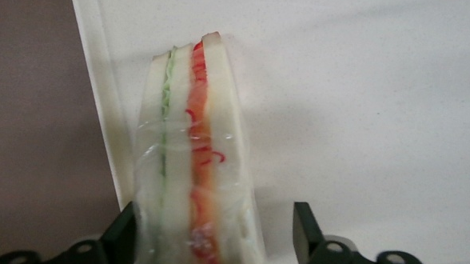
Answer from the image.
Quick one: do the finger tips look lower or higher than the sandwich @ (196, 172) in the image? lower
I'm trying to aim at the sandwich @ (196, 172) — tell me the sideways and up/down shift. left by 0.9 centimeters, then up by 3.2 centimeters
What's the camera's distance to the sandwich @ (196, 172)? ~13.2 centimeters
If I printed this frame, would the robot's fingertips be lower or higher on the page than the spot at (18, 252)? higher
